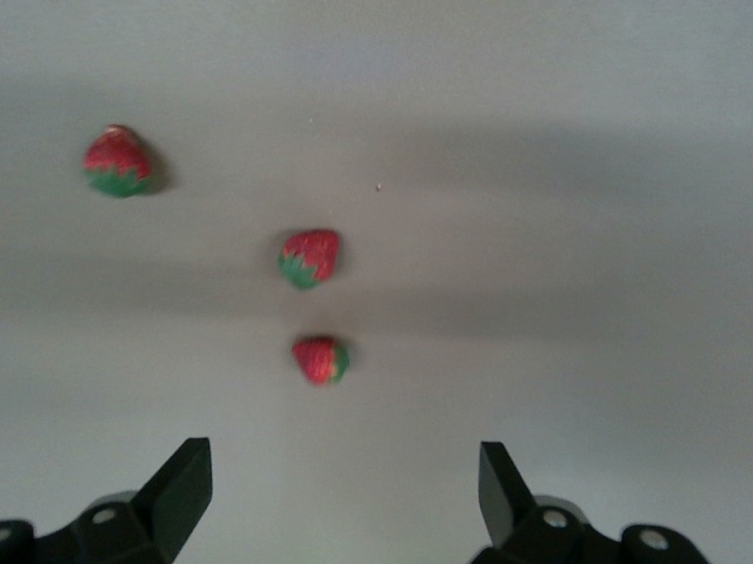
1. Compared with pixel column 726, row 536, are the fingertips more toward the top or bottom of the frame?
top
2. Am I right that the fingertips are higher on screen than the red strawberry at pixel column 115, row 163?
no
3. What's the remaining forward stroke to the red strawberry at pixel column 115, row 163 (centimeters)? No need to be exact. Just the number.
8
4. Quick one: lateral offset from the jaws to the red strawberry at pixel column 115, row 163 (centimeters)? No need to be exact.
12 to the left
